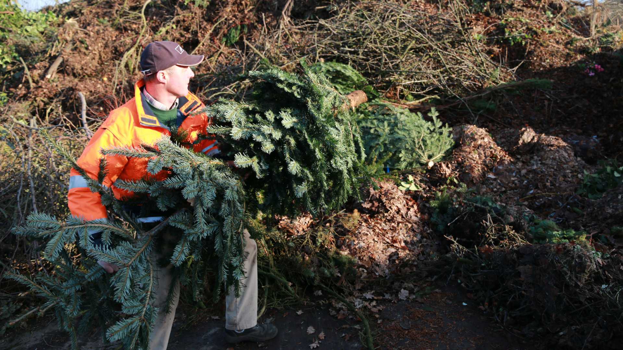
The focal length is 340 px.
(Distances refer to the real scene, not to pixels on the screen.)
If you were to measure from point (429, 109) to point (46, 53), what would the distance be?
28.0 ft

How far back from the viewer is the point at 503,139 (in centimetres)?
553

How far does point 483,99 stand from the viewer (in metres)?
6.30

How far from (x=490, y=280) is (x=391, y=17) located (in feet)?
17.2

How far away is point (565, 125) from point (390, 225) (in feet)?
13.4

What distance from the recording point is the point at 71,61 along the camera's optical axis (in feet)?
24.5

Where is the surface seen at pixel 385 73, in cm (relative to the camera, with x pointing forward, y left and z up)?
(644, -139, 190)

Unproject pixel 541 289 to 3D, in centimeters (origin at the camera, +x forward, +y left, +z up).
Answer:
(287, -191, -95)

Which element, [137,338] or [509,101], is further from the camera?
[509,101]

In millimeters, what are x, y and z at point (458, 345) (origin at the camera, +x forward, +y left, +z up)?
(2828, -1207, -1403)

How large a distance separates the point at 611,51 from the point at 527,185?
4307 mm

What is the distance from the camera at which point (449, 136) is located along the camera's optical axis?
5.48 metres

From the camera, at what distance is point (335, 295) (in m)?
3.50

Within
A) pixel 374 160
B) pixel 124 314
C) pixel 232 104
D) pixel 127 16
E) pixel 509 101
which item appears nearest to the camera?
pixel 232 104

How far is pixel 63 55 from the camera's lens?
750 centimetres

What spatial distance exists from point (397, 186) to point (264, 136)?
2696mm

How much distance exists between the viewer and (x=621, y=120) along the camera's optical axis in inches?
219

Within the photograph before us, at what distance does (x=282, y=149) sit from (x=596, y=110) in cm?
627

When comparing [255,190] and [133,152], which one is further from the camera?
[255,190]

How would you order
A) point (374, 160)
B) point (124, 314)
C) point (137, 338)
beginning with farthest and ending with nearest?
point (374, 160) > point (124, 314) > point (137, 338)

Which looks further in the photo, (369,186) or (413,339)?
(369,186)

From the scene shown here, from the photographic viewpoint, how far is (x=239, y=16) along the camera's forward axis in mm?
7801

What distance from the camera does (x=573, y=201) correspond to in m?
4.20
